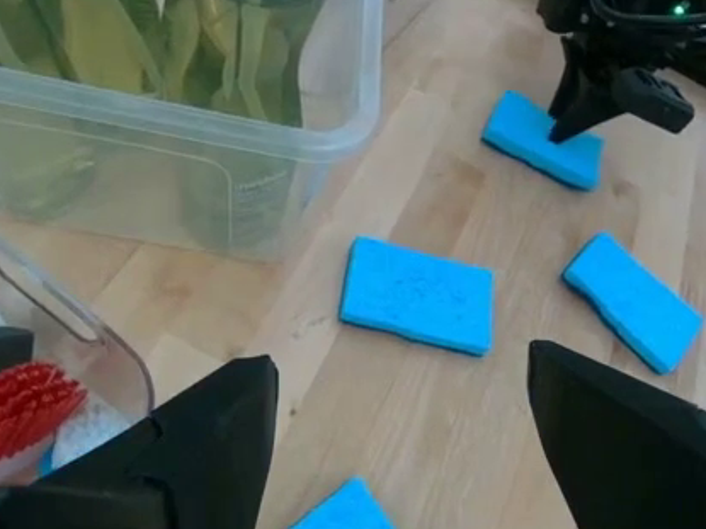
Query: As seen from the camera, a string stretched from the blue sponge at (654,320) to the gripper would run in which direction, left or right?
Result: left
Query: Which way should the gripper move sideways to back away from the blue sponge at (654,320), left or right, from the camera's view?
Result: left
